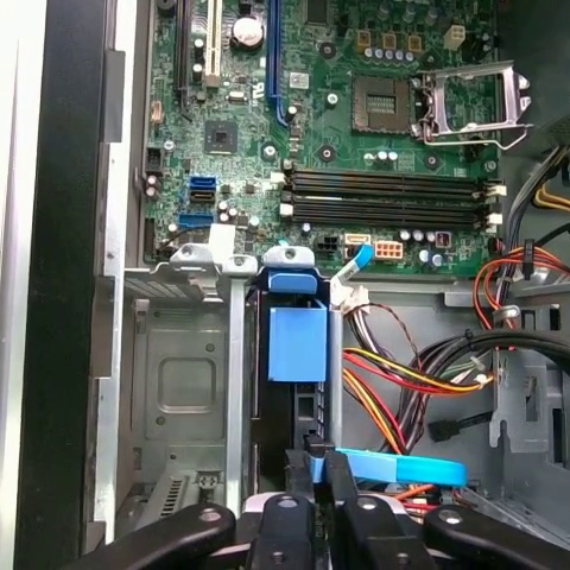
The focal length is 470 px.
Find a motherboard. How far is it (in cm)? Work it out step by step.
Position in the image: (286, 112)
Edges: (147, 138), (475, 138)
Apparent size = 475 − 147 = 328 px
True size ≈ 22.3 cm
Distance = focal length × true size ÷ apparent size = 470 × 22.3 ÷ 328 = 32.0 cm
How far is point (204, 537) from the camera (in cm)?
9.6
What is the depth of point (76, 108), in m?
0.147
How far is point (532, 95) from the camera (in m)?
0.308
